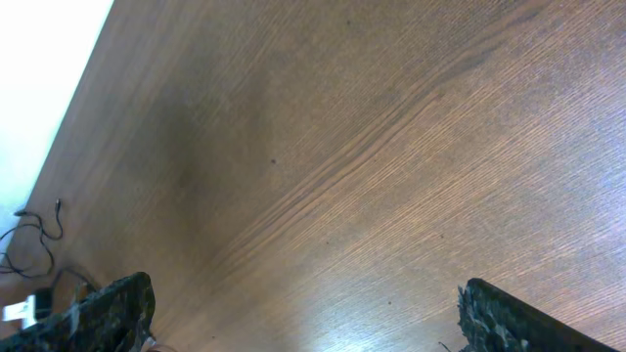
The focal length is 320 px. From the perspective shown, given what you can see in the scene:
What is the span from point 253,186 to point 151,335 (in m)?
0.393

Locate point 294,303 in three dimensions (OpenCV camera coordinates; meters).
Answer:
(-0.021, 0.172, 0.426)

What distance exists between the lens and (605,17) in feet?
0.807

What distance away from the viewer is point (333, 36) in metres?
0.339

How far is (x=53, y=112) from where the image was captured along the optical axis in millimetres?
555

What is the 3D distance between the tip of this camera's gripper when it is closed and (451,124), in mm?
265

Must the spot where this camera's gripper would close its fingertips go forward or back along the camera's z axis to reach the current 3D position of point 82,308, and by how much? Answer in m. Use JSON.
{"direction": "back", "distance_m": 0.027}

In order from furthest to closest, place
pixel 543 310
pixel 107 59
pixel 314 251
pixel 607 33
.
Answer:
pixel 107 59 → pixel 314 251 → pixel 543 310 → pixel 607 33

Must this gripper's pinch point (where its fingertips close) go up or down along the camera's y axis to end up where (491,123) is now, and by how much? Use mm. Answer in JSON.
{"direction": "up", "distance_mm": 83}

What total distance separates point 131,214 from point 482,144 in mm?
535

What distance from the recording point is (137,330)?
8.6 centimetres

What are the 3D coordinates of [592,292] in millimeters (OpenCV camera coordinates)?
(253, 105, 283)

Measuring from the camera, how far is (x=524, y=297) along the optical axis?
0.307m

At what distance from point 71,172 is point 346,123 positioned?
55.0 centimetres

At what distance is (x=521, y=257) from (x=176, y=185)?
447 mm

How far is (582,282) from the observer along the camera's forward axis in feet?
0.933

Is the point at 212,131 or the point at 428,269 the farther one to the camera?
the point at 212,131

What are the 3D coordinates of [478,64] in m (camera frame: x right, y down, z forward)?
(0.153, -0.101, 0.287)

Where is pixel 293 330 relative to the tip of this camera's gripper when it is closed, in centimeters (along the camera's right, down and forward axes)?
(-2.2, 17.8, 34.1)

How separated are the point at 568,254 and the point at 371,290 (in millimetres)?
197

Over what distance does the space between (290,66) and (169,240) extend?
1.111 feet

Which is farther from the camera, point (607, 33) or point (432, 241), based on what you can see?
point (432, 241)

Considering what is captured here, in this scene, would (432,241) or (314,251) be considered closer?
(432,241)

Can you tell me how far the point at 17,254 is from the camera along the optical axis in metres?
0.752

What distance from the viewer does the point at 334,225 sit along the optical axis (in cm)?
37.9

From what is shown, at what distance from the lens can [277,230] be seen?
41.6cm

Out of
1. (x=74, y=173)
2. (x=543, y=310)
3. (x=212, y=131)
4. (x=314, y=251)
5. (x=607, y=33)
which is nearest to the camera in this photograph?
(x=607, y=33)
